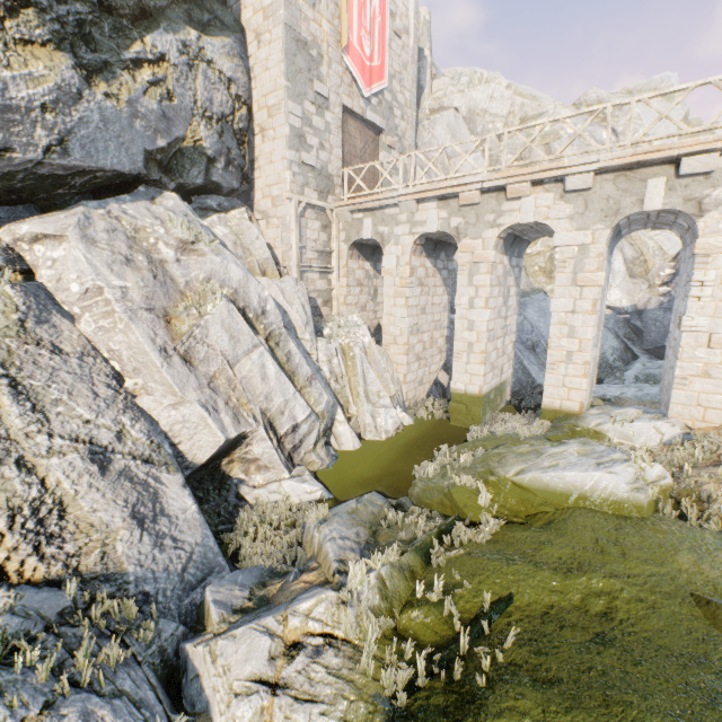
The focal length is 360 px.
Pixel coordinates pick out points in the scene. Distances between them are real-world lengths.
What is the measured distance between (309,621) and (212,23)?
1702 cm

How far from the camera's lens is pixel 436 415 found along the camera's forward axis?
13750 millimetres

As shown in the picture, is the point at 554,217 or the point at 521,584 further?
the point at 554,217

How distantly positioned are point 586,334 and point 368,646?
9664 millimetres

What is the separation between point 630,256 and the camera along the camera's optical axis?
73.5 feet

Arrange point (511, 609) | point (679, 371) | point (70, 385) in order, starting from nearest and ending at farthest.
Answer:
point (511, 609)
point (70, 385)
point (679, 371)

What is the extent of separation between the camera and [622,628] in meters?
4.47

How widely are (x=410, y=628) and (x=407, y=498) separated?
4.09 m

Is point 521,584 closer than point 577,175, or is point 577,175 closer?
point 521,584

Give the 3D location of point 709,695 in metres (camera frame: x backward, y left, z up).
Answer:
(-3.49, -3.37, -3.24)

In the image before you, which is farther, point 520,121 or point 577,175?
point 520,121

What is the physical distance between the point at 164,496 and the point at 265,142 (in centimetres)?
1243

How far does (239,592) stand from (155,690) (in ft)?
5.77

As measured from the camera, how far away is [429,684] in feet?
13.7

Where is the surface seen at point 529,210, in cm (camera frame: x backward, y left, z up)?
(-1063, -497, 444)

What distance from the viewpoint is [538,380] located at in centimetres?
1669

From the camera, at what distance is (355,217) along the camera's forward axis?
47.3 ft

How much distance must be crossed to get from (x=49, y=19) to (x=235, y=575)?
11353 millimetres

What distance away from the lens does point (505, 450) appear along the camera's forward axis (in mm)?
8398

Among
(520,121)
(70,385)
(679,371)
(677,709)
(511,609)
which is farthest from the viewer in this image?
(520,121)

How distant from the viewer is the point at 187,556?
6.38 meters

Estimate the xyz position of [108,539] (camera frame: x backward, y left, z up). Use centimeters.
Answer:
(-570, 398, -282)

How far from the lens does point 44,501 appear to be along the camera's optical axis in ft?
17.9
